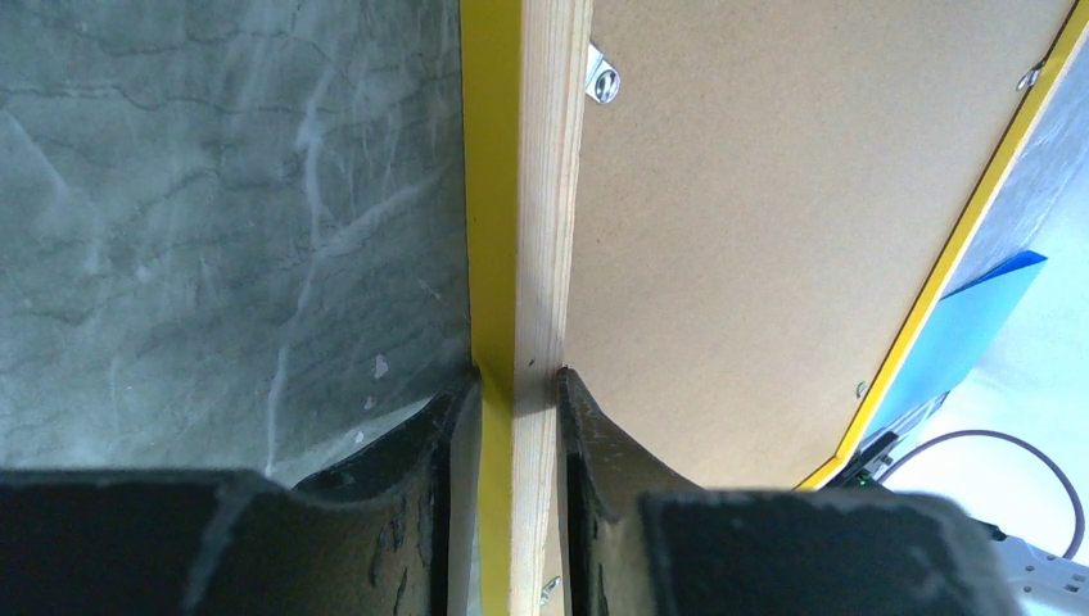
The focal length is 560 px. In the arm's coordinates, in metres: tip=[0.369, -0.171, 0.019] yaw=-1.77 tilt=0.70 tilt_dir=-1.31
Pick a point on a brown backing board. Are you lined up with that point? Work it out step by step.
Brown backing board: at (787, 146)
Going straight down, the gripper lands at: (520, 376)
Offset right in the picture ~ 0.102 m
Offset up in the picture ~ 0.044 m
Picture right, in the arm's axes = (cos(yaw), sin(yaw)) = (cos(-1.77), sin(-1.77)) = (-0.198, -0.980)
Picture up, in the arm's axes = (-sin(yaw), cos(yaw)) = (0.980, -0.198)
Move = offset right * picture right + offset up * picture up = 0.102 * (-0.198, -0.980) + 0.044 * (0.980, -0.198) = (0.023, -0.109) m
Target = tip + move = (0.369, -0.171) + (0.023, -0.109) = (0.392, -0.280) m
Length of the move = sqrt(0.023**2 + (-0.109)**2) = 0.111 m
Lined up (within 0.02 m)? 0.111 >= 0.02, so no
